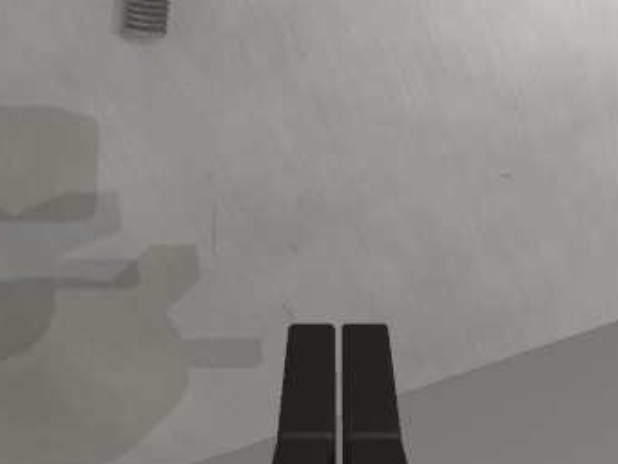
Give the range difference of pixel 251,287 relative to pixel 289,0.
4.0 centimeters
Could you tell me how far apart pixel 251,287 and pixel 309,388 really are?
15.6 centimeters
Distance from pixel 377,133 to pixel 289,0?
4.7 centimeters
How much distance separates the camera from pixel 2,86?
22.0 centimeters
depth of pixel 87,218
23.8 centimeters
How far off is pixel 309,388 from whoever took this picture?
9.2 centimeters
How far from the camera would you say pixel 377,133 is?
22.1 centimeters
